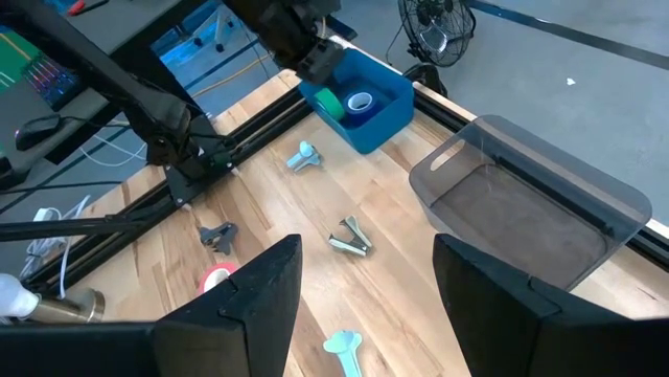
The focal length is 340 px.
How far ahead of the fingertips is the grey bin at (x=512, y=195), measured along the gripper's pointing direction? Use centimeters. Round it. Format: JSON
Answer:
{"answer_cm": 30}
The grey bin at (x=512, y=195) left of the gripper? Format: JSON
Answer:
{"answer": false}
